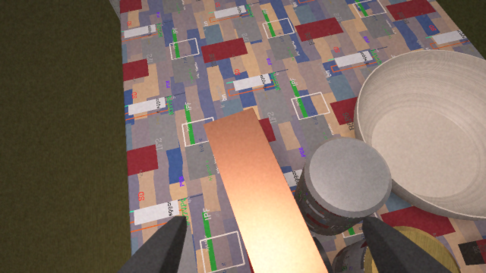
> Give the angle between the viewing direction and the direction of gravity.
27 degrees
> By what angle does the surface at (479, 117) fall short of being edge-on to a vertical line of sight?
42 degrees
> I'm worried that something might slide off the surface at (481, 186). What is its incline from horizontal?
42 degrees
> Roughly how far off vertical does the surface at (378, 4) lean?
90 degrees
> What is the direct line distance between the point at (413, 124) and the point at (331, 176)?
208 millimetres
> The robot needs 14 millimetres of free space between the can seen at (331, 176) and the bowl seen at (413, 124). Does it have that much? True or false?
false
